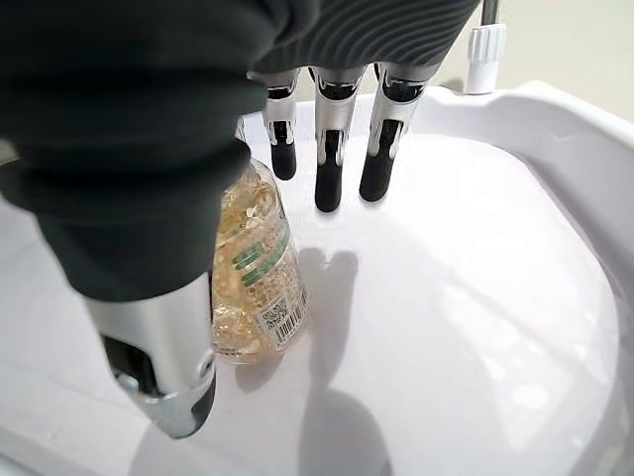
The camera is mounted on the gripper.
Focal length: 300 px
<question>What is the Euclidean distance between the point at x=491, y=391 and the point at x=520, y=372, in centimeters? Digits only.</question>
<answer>1.2</answer>
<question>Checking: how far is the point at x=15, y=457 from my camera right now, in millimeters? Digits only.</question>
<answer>86</answer>
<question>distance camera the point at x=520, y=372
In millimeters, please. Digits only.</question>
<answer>98</answer>
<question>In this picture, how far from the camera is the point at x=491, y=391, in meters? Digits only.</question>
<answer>0.095</answer>
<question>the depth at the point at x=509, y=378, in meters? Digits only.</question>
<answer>0.097</answer>
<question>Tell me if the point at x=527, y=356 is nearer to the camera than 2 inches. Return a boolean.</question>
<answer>False</answer>
